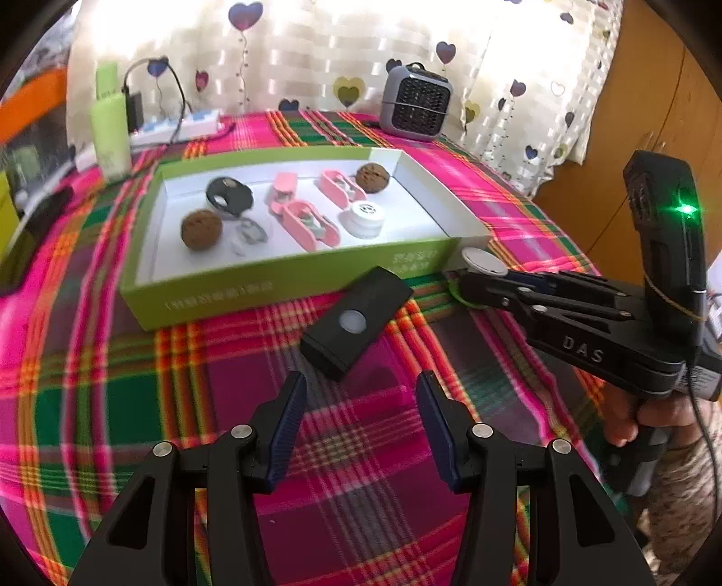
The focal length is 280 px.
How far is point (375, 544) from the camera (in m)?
0.089
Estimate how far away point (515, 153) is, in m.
0.731
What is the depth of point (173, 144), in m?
0.276
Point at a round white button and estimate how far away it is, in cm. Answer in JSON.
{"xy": [357, 321], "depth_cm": 13.5}
